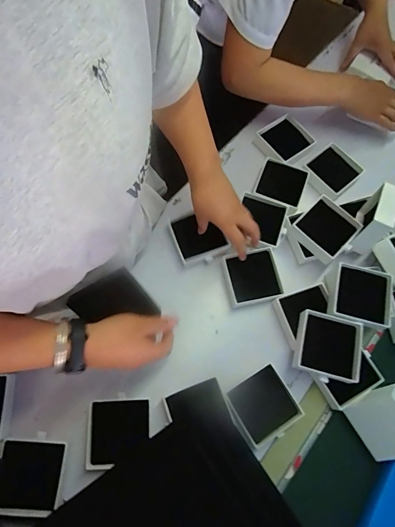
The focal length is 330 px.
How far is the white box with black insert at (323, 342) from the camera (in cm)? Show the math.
Endpoints: (295, 339), (361, 354)
Physical size ~ 10.4 cm
Apparent size = sqrt((361 - 295)**2 + (354 - 339)**2) = 68 px
Depth = focal length * physical size / apparent size = 330 * 10.4 / 68 = 50.5 cm
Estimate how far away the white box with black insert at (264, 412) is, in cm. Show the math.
Endpoints: (241, 382), (277, 435)
Physical size ~ 9.7 cm
Apparent size = sqrt((277 - 241)**2 + (435 - 382)**2) = 64 px
Depth = focal length * physical size / apparent size = 330 * 9.7 / 64 = 50.0 cm
